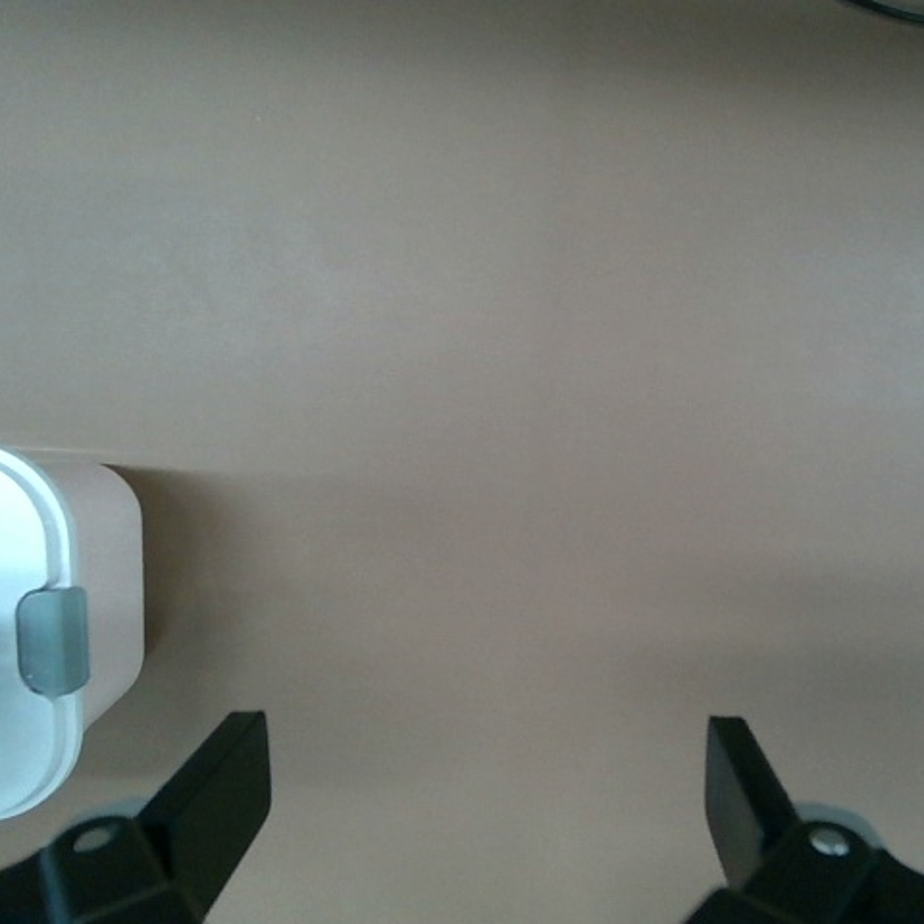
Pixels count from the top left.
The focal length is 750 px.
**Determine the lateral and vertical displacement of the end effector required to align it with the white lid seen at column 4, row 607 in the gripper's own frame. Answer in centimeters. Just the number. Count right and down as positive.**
(-31.2, 5.8)

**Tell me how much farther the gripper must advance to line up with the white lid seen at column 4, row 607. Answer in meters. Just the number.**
0.278

